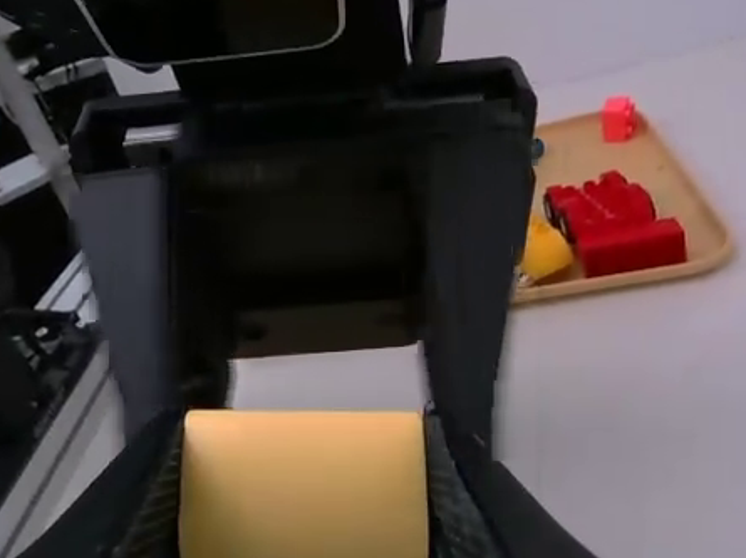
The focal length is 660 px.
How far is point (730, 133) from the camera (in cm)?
56.0
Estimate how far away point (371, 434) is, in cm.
8.4
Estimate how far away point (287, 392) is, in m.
0.470
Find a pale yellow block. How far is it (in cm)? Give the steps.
Location: (302, 503)
Edges: (181, 502), (426, 502)
Apparent size = 426 - 181 = 245 px
Real size ≈ 3.1 cm
Depth = focal length × real size / apparent size = 660 × 3.1 / 245 = 8.4 cm
